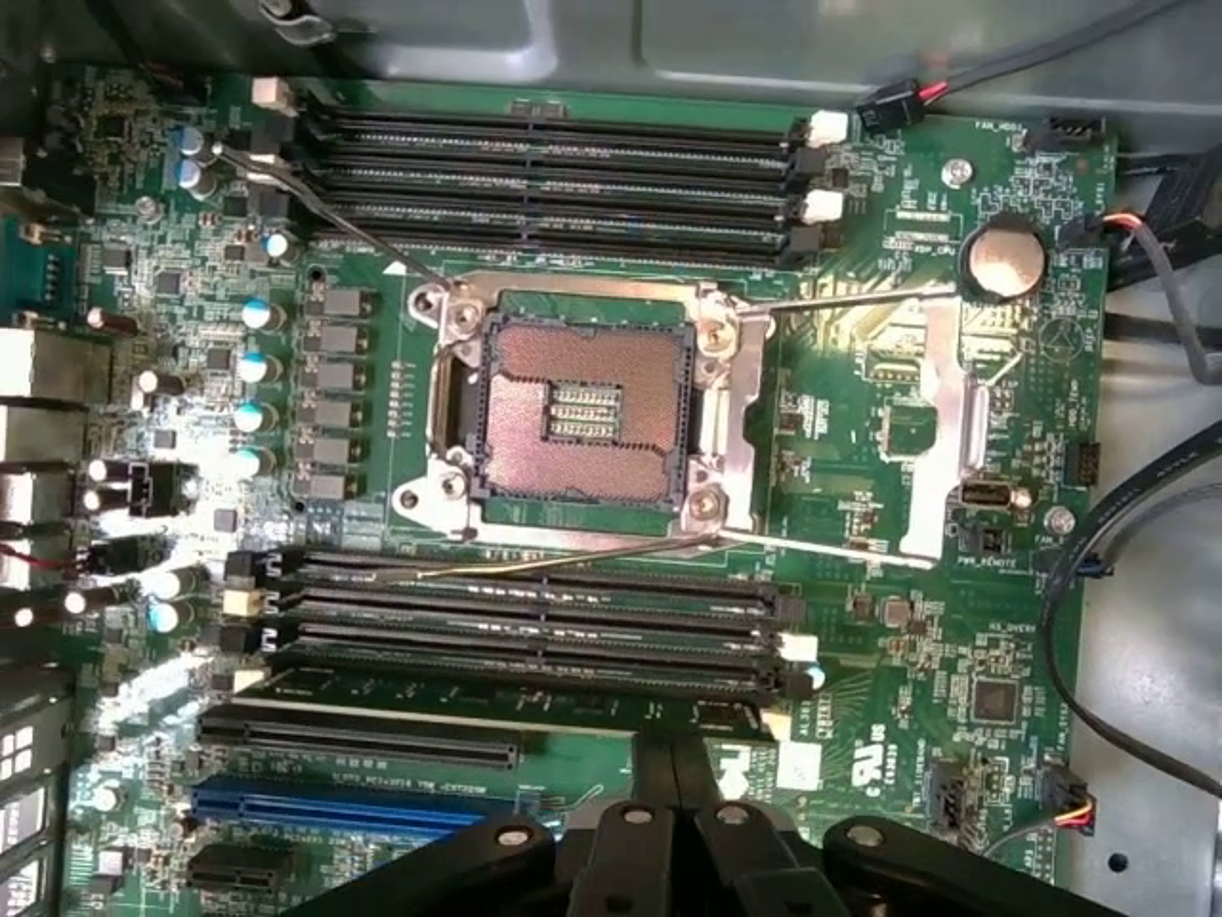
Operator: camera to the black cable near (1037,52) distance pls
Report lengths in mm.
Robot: about 179 mm
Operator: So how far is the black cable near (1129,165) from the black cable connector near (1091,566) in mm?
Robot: about 119 mm
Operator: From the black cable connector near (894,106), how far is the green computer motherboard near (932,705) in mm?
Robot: about 165 mm
